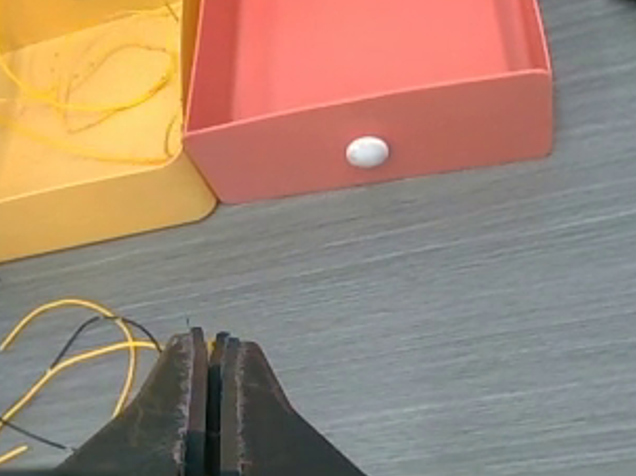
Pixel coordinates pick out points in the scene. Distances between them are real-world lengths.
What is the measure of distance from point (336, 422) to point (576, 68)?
9.24 inches

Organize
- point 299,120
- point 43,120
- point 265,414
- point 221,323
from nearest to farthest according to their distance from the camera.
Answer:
1. point 265,414
2. point 299,120
3. point 221,323
4. point 43,120

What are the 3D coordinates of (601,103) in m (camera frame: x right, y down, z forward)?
(0.148, -0.070, 0.450)

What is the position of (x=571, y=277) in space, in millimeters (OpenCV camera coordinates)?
(120, 19, 404)

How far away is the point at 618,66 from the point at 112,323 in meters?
0.31

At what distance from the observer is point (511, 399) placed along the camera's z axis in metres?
0.38

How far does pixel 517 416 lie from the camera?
376 mm

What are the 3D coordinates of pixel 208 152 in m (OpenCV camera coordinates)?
(-0.058, -0.045, 0.431)

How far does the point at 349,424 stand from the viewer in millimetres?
392

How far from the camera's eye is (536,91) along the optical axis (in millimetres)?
397

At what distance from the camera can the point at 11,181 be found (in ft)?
1.74

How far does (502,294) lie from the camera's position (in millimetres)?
408

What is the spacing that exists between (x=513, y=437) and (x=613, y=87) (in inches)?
7.85

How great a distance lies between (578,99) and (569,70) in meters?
0.02

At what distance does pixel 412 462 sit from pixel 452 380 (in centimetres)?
4.3

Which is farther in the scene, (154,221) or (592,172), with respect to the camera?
(154,221)

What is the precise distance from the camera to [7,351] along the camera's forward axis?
0.46 metres

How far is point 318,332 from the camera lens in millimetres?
421

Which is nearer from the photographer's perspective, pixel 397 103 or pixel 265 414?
pixel 265 414

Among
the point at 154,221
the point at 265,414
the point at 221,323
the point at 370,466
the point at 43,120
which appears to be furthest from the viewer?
the point at 43,120

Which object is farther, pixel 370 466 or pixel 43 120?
pixel 43 120

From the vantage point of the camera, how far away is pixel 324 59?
0.51m

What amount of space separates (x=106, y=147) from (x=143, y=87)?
0.167 ft
